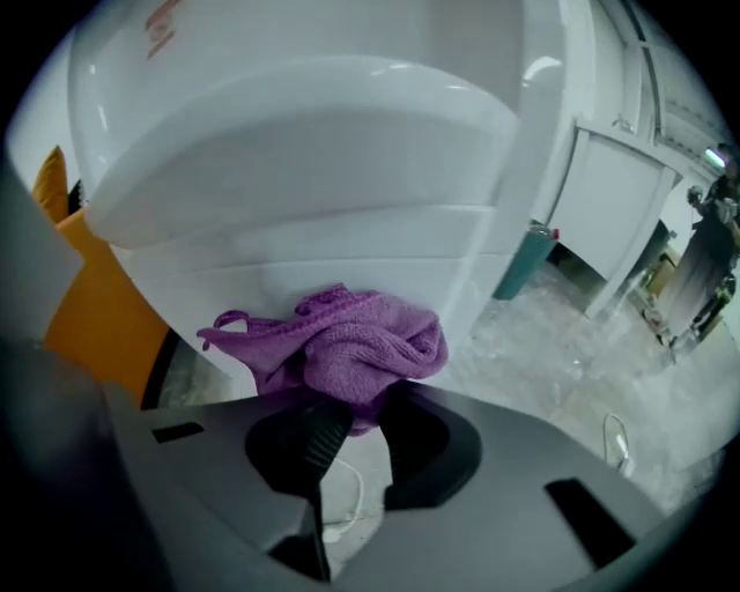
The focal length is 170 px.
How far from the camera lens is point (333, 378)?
8.5 centimetres

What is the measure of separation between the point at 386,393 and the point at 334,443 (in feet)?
0.143

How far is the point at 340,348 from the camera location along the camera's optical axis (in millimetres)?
94

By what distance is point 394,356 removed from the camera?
0.308 ft

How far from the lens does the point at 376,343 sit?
0.095 m

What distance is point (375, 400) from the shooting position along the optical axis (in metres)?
0.088

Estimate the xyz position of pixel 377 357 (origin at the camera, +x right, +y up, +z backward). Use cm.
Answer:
(0.3, -3.6, -9.2)

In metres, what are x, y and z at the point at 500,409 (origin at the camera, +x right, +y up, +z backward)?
(0.053, -0.048, -0.054)

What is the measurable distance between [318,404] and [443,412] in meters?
0.054

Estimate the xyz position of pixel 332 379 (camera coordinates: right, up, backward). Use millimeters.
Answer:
(-21, -46, -85)

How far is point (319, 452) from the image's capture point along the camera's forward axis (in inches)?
2.70

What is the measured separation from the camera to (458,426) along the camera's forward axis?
5.1 cm

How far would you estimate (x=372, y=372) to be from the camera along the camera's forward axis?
9.2 centimetres

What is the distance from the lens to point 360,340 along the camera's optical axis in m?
0.096
